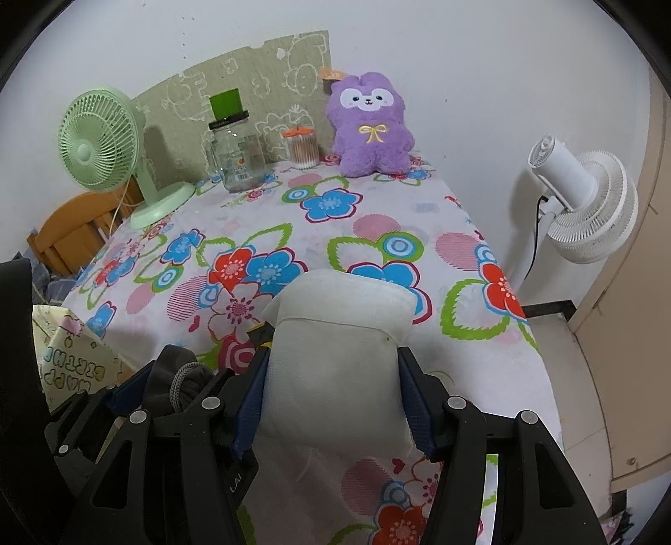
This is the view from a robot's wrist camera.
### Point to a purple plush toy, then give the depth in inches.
(371, 129), 13.8 in

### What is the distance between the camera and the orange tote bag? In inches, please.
There isn't an orange tote bag in this view.

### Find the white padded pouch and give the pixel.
(340, 310)

